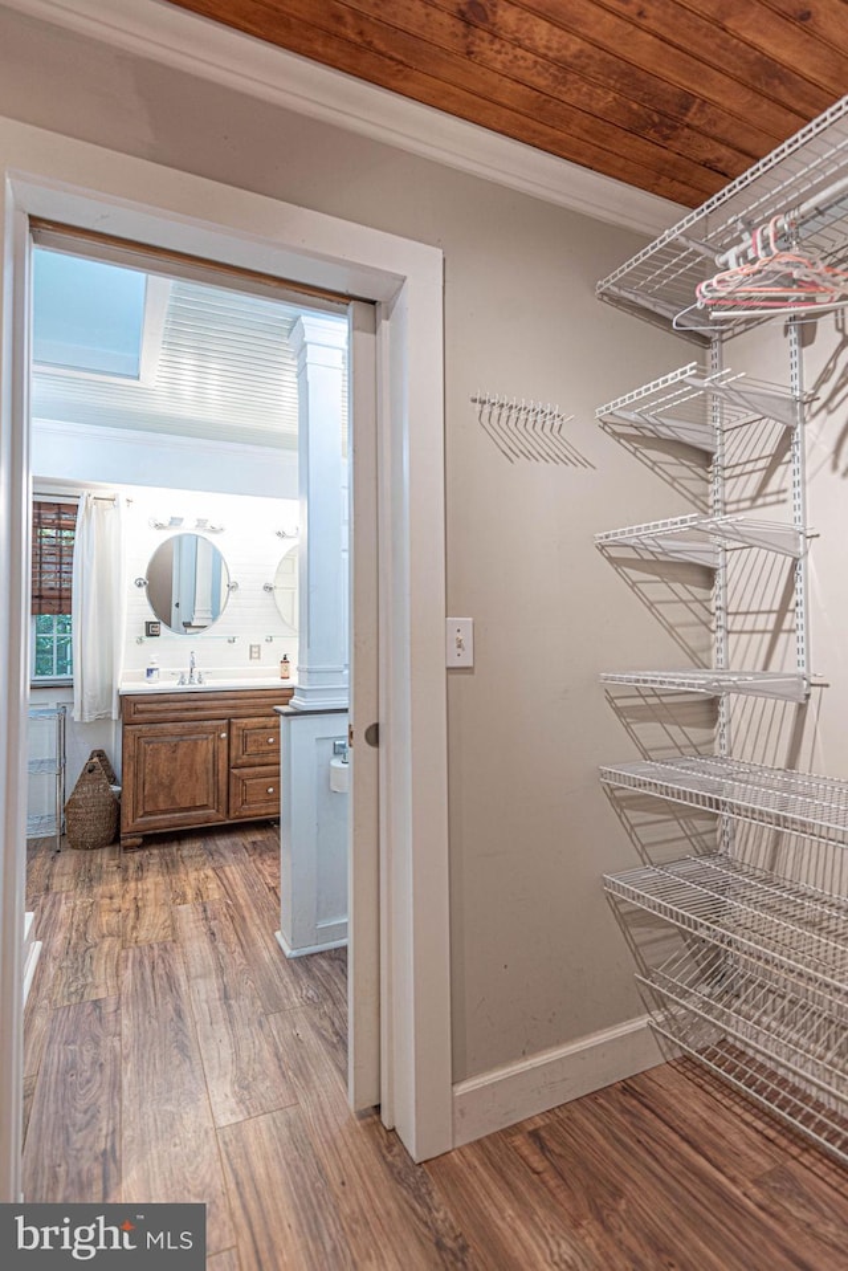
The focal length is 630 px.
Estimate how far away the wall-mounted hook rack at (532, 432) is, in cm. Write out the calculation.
Opposite edges: (471, 397), (594, 468)
Actual size: about 37.3 cm
Apparent size = sqrt((594 - 471)^2 + (468 - 397)^2) = 142 px
Distance from the camera = focal length * actual size / apparent size = 630 * 37.3 / 142 = 165.5 cm
